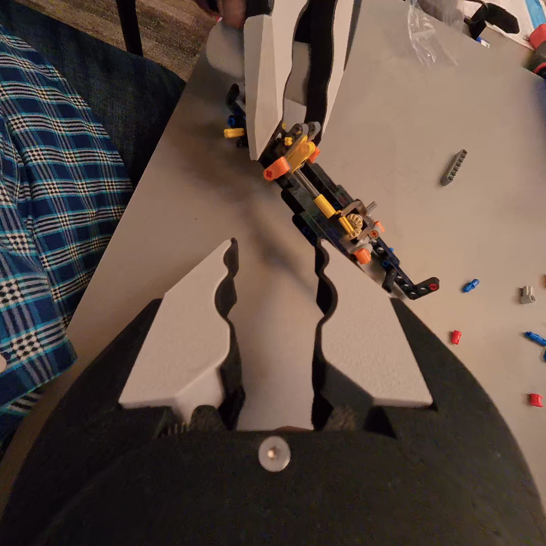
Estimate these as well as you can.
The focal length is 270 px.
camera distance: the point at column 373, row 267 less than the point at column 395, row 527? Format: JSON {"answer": false}
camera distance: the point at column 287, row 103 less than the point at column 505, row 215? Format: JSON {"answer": true}
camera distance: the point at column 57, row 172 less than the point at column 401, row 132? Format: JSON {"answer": true}
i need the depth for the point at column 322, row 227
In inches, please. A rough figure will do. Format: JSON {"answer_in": 6}
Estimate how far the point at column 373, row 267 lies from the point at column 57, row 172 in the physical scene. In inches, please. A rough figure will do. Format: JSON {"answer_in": 9}
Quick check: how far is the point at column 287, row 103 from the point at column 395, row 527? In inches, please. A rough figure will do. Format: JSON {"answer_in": 11}
